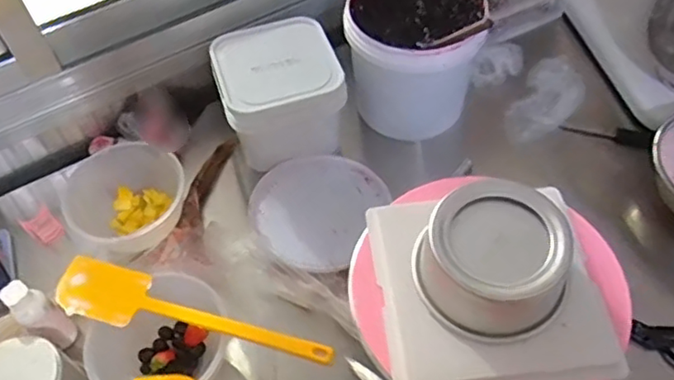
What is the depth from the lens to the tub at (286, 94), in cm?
91.8
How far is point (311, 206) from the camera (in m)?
0.863
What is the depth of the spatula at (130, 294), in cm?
69.4
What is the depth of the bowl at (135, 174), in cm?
86.1
